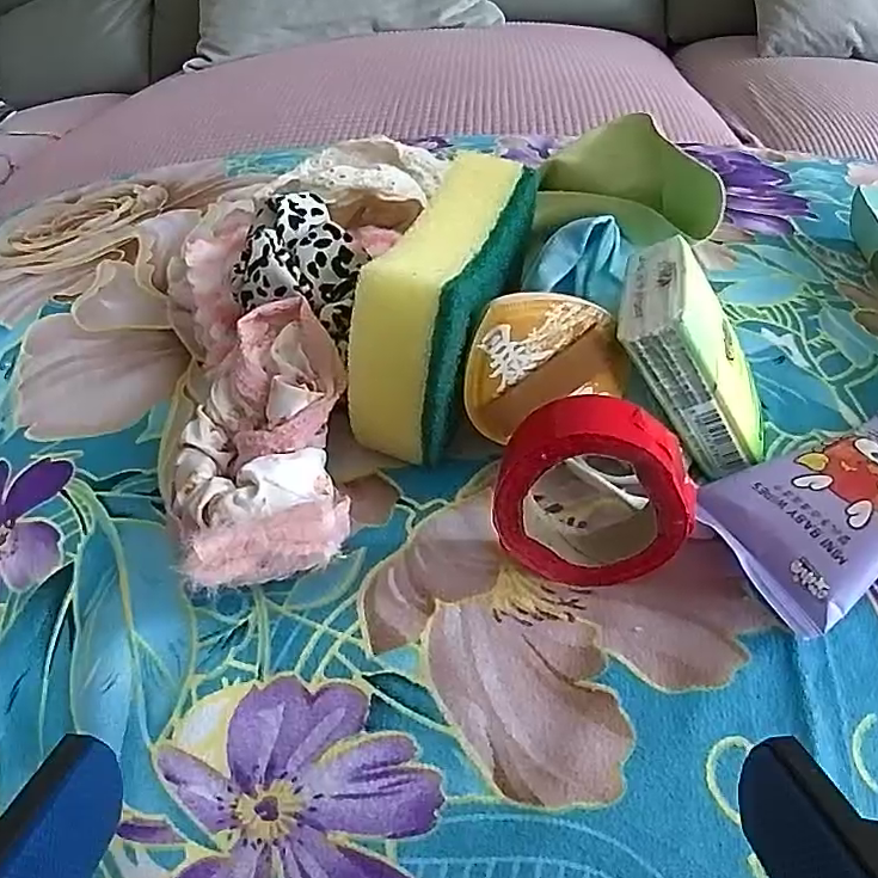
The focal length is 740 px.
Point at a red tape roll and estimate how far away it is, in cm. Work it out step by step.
Pixel: (578, 425)
Endpoints: (498, 472), (693, 511)
Size in pixels = sqrt((693 - 498)^2 + (511 - 472)^2) = 199 px
Actual size: about 5.1 cm
Distance from the camera = focal length * actual size / size in pixels = 740 * 5.1 / 199 = 19.0 cm
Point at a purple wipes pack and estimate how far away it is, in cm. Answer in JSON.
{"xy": [817, 522], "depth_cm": 18.3}
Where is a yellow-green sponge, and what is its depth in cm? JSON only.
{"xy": [425, 295], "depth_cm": 18.4}
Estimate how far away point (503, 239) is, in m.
0.21
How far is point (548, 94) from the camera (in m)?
0.52
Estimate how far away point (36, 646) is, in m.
0.20
